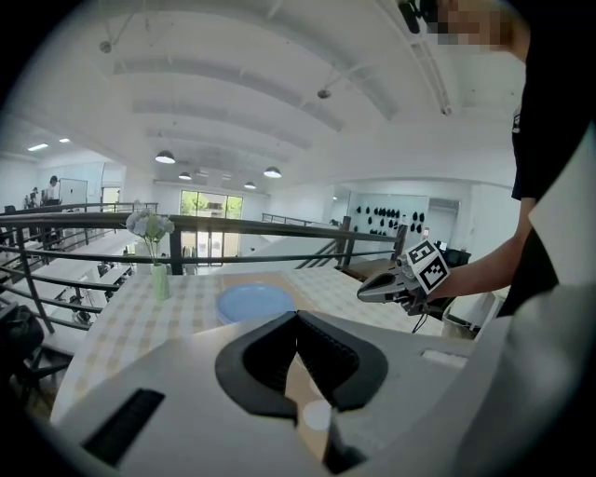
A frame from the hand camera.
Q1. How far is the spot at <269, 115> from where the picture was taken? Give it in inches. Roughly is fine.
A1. 107 inches.

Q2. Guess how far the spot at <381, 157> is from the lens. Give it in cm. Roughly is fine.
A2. The camera is 252 centimeters from the spot at <381, 157>.

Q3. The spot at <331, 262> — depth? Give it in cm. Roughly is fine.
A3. About 305 centimeters.

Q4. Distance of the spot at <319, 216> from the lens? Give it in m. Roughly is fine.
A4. 4.31 meters, roughly.

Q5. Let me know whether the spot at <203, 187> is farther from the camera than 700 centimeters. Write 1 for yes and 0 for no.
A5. 0

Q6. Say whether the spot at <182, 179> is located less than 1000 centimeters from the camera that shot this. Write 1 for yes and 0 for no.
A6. 1

